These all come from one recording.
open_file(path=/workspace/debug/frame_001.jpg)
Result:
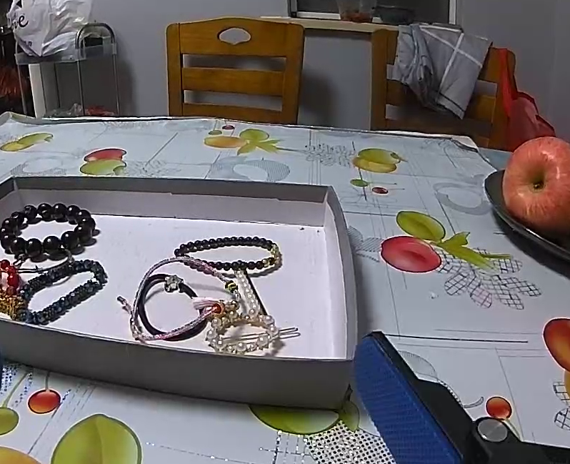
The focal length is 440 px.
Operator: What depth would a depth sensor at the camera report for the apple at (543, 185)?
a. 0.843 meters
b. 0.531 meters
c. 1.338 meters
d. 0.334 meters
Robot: d.
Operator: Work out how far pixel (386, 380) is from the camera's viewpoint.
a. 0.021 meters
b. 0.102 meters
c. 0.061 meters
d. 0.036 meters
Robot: b.
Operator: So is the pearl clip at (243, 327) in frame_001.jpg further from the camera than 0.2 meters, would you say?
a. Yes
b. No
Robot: a.
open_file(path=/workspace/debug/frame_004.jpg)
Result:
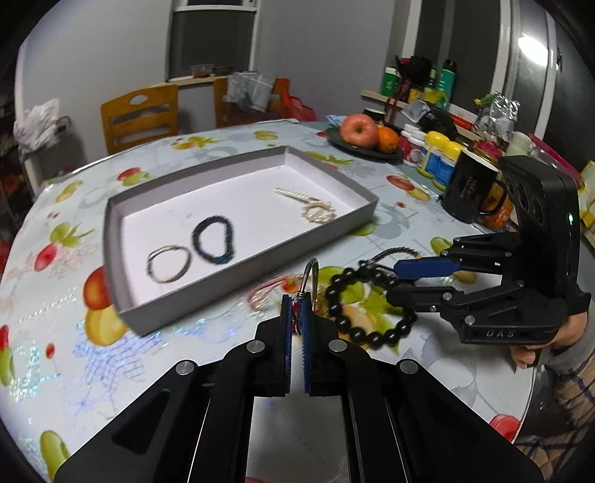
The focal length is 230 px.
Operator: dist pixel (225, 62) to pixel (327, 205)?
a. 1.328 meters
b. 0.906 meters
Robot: a.
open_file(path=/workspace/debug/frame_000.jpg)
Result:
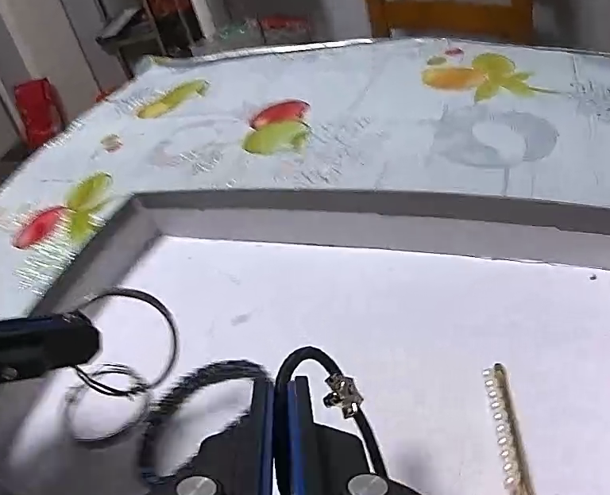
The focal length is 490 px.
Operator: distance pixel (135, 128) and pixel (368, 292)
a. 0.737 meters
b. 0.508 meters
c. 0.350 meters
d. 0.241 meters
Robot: c.
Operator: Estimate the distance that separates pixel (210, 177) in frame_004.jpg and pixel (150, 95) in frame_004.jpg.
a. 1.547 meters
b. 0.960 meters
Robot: b.
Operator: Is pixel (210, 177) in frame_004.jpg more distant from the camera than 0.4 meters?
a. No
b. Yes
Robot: a.
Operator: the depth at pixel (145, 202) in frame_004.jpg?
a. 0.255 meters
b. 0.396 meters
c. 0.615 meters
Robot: a.
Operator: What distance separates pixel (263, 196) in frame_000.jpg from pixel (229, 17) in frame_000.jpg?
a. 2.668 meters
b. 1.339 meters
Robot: b.
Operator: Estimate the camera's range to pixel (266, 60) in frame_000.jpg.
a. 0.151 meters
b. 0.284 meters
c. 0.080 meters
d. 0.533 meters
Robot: d.
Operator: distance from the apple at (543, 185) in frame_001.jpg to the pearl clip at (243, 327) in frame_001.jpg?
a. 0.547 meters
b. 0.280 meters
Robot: b.
